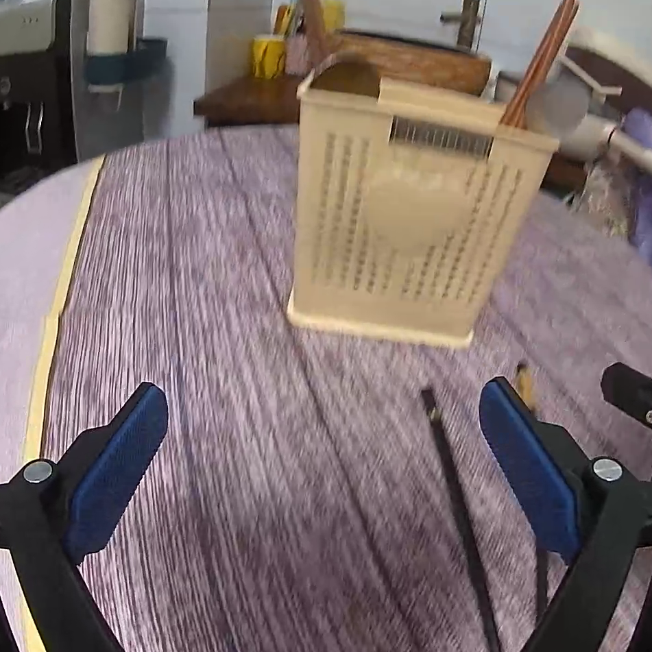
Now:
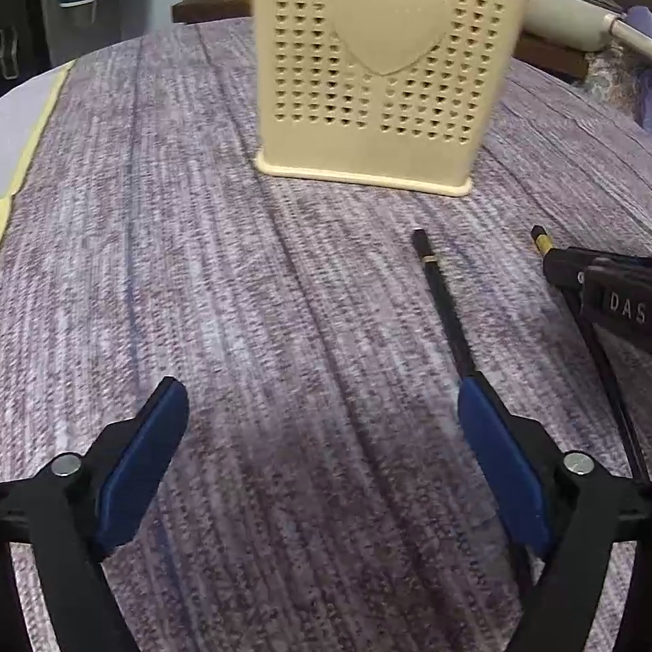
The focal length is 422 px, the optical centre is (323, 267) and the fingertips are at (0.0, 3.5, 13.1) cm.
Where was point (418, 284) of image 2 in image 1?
[424, 435]
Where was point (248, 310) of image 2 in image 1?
[287, 456]
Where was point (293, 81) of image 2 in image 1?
[328, 249]
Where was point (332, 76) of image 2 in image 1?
[363, 247]
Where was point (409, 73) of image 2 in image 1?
[429, 249]
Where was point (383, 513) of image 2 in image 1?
[393, 612]
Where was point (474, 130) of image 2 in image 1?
[479, 294]
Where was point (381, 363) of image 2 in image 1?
[394, 501]
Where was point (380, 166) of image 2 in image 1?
[396, 321]
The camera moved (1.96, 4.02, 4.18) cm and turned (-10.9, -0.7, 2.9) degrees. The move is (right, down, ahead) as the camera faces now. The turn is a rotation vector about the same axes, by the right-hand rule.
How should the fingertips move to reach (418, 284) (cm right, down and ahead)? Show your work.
In image 1: (424, 435)
Lens distortion: too large to triangulate
Depth by eye ≈ 19.1 cm
Right of the camera = (x - centre x) · depth / focal length = (418 - 323) · 19.1 / 422 = 4.3 cm
Down from the camera = (y - centre y) · depth / focal length = (284 - 267) · 19.1 / 422 = 0.8 cm
Offset = (right, down, depth) - fingertips = (4.3, 0.8, 19.1) - (0.0, 3.5, 13.1) = (4.3, -2.7, 6.0) cm
Would the fingertips close on that exact spot? no
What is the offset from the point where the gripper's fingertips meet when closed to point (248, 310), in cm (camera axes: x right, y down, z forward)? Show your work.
In image 1: (287, 456)
Lens distortion: too large to triangulate
Depth by eye ≈ 17.5 cm
Right of the camera = (x - centre x) · depth / focal length = (248 - 323) · 17.5 / 422 = -3.1 cm
Down from the camera = (y - centre y) · depth / focal length = (310 - 267) · 17.5 / 422 = 1.8 cm
Offset = (right, down, depth) - fingertips = (-3.1, 1.8, 17.5) - (0.0, 3.5, 13.1) = (-3.1, -1.7, 4.4) cm
Would the fingertips close on that exact spot? no
